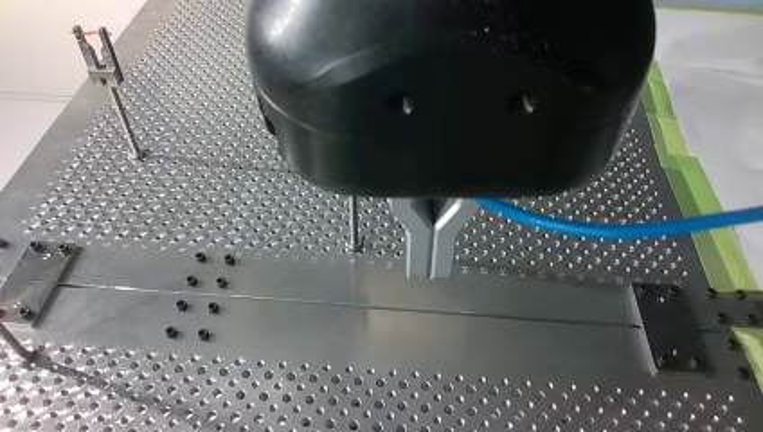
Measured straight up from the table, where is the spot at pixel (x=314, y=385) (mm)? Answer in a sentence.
It's 0 millimeters up.
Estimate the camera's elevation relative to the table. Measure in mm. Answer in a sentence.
The camera is at 451 millimeters.
